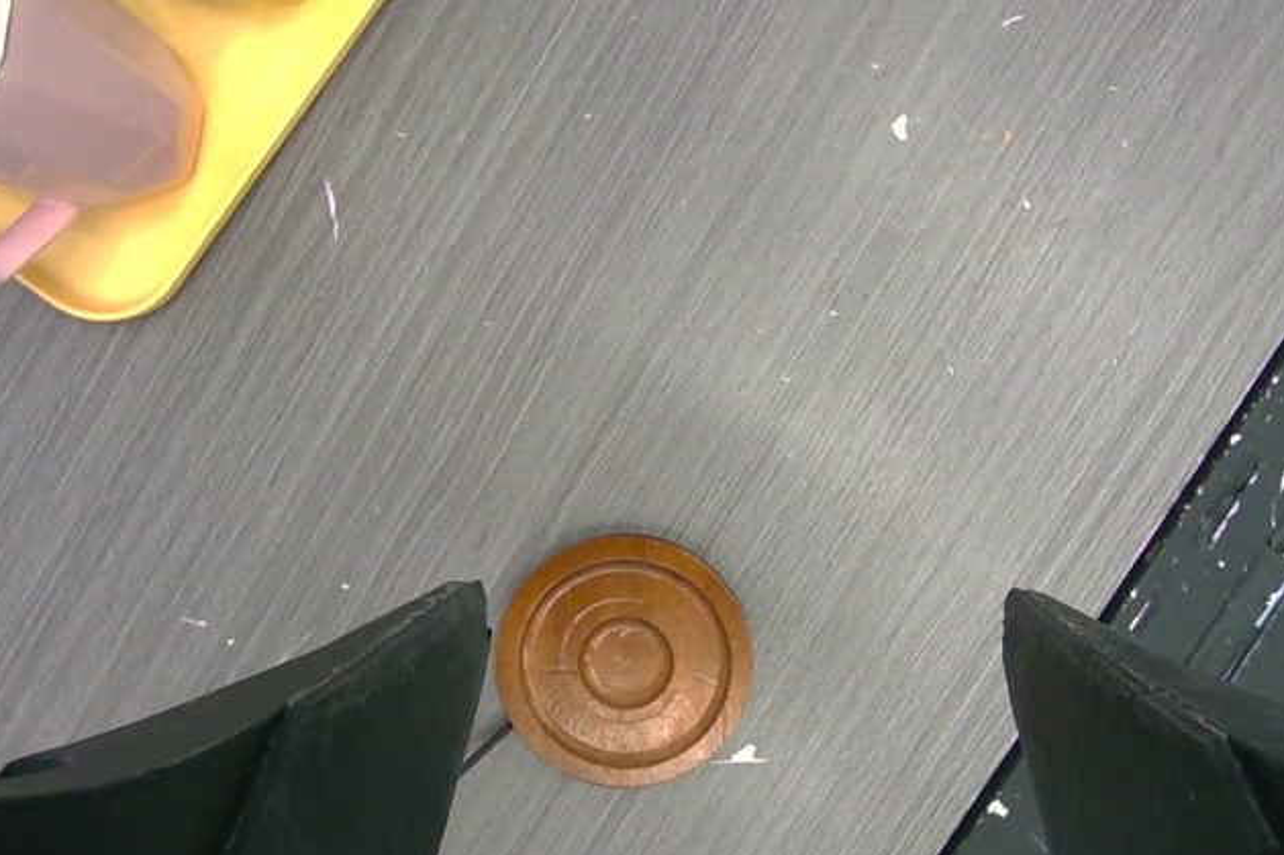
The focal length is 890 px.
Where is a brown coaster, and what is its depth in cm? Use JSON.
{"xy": [621, 633], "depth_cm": 37.9}
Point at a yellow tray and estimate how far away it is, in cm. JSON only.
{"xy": [262, 49], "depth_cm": 35.8}
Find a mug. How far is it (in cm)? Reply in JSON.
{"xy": [68, 123], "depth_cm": 28.5}
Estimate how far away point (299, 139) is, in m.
0.365
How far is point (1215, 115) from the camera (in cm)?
37.7
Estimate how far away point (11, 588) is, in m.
0.375
